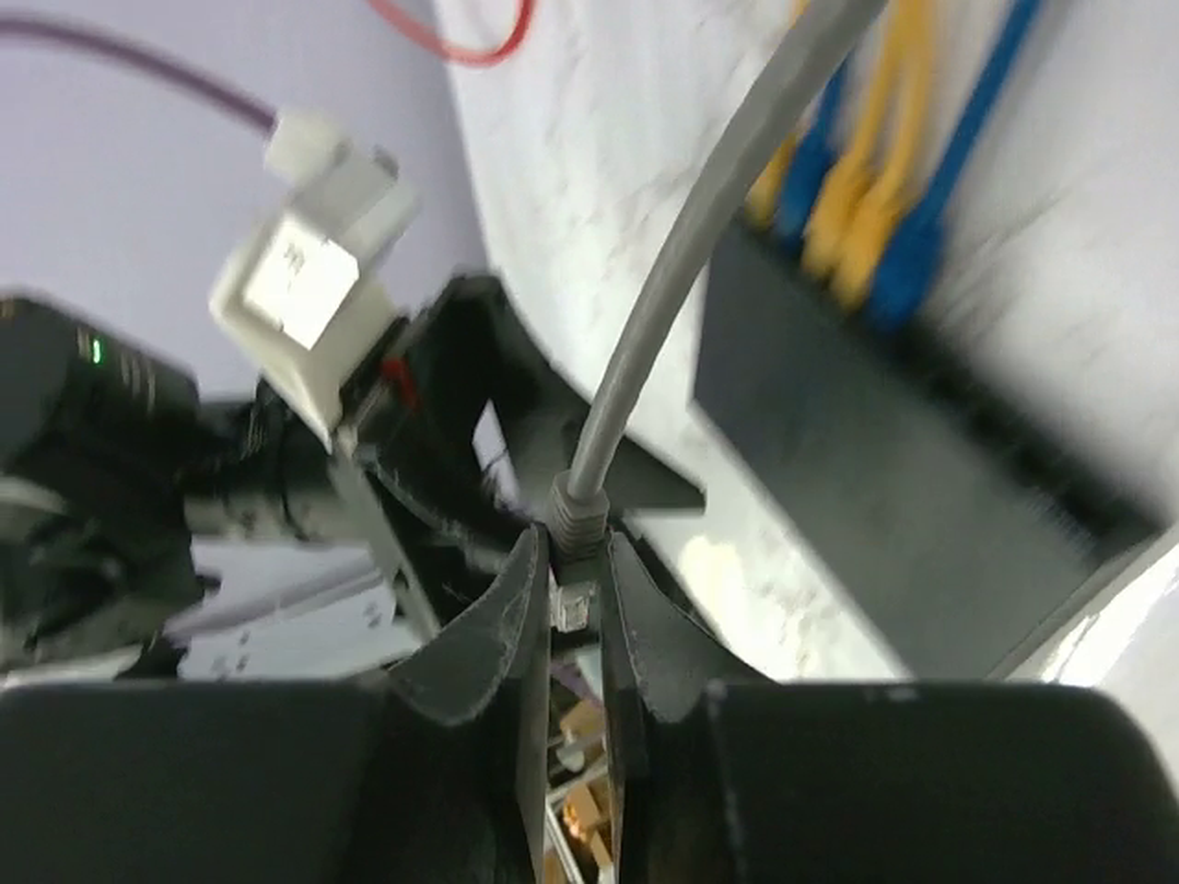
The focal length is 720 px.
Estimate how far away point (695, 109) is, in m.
0.279
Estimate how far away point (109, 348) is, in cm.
20.9
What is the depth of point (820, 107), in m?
0.205
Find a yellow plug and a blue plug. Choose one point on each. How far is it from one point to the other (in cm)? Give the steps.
Yellow plug: pixel (850, 179), depth: about 19.8 cm
Blue plug: pixel (813, 161), depth: about 21.0 cm
Offset in the image plane: about 1.2 cm
Depth offset = 21.0 - 19.8 = 1.2 cm
Distance = sqrt(offset in the image plane^2 + depth offset^2) = sqrt(1.2^2 + 1.2^2) = 1.7 cm
